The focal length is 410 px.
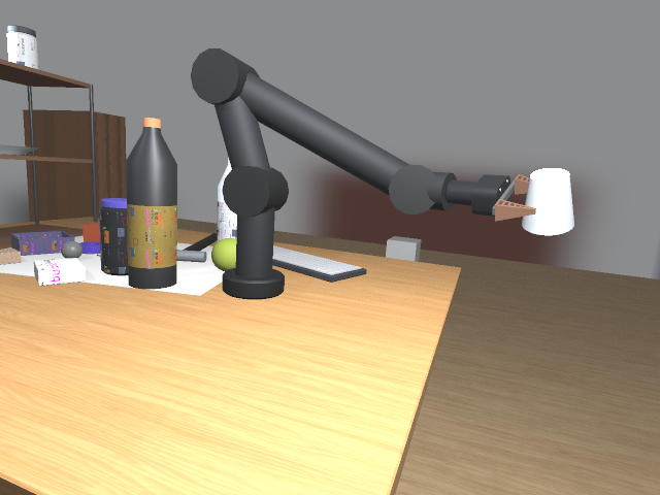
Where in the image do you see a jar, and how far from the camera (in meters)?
(23, 46), 1.074 meters

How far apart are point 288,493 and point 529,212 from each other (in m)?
0.526

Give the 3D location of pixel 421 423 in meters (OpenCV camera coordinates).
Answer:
(0.336, 0.647, 1.525)

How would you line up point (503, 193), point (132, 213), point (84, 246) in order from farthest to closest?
point (84, 246), point (132, 213), point (503, 193)

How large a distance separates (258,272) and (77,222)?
1057mm

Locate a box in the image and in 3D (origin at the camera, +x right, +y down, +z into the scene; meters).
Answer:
(59, 271), at (-0.498, 0.045, 0.764)

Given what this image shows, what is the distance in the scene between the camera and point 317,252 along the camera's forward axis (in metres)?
1.242

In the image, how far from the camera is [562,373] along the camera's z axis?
201.2 centimetres

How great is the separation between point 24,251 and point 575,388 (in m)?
2.132

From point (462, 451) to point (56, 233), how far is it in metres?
1.392

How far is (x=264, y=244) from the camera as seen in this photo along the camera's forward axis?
768 mm

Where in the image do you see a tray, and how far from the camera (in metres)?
(39, 243), 0.973 metres

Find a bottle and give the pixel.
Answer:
[152, 210]

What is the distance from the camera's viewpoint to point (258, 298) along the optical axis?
0.757 m

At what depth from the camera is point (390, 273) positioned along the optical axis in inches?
40.63

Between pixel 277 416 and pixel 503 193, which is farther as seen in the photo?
pixel 503 193

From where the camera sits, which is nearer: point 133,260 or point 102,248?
point 133,260

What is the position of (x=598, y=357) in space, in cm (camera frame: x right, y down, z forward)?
(145.2, 59.4, 224.2)

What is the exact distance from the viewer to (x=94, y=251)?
1019mm

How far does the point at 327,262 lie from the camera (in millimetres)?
1028

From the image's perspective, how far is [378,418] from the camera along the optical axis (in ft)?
1.362
